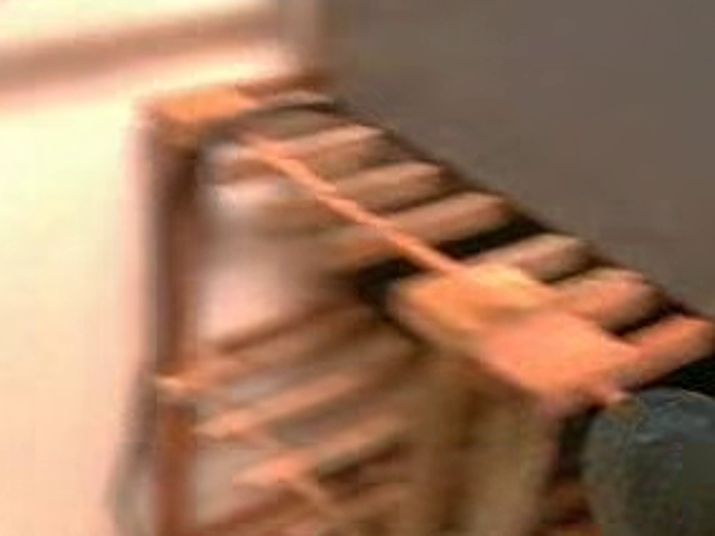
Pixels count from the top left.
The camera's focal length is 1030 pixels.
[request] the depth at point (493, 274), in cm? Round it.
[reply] approx. 42 centimeters
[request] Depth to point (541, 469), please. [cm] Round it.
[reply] approx. 39 centimeters
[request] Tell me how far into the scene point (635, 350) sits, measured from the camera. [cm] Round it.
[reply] approx. 40 centimeters
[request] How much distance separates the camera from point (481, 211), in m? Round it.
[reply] approx. 0.48 meters
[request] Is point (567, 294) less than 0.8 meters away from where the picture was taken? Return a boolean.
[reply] true
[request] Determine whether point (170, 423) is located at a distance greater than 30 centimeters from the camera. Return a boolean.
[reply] true
